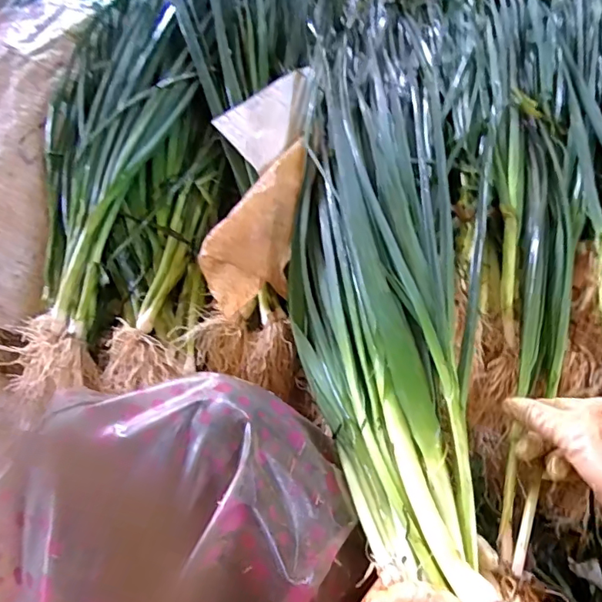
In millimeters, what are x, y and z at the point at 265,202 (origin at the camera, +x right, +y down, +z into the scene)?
(-35, -100, 548)

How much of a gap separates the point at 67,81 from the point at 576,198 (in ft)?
2.29

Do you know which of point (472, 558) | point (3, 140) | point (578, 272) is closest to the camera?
point (472, 558)

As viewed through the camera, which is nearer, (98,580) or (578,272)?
(98,580)

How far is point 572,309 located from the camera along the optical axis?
0.49 meters

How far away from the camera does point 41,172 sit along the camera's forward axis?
0.73 metres

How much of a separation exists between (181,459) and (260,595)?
0.363 feet

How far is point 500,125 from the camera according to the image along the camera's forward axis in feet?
1.99

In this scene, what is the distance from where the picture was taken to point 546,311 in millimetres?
485

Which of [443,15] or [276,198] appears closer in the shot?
[276,198]

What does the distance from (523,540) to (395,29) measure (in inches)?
30.40

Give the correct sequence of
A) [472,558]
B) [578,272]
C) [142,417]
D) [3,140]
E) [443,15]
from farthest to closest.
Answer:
[443,15] → [3,140] → [578,272] → [142,417] → [472,558]

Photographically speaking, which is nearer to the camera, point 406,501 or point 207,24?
point 406,501

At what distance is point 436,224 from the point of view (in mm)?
499

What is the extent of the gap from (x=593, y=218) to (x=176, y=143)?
19.46 inches

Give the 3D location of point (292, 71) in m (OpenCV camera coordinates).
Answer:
(-0.008, -0.295, 0.703)

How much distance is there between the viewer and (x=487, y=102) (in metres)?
0.63

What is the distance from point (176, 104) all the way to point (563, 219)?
18.98 inches

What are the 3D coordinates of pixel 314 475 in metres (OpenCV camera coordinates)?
(0.011, 0.135, 0.375)

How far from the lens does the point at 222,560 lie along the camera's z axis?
33.2cm

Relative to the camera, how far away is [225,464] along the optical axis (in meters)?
0.36

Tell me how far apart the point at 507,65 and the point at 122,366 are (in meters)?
0.60

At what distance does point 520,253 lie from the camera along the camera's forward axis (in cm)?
52.1
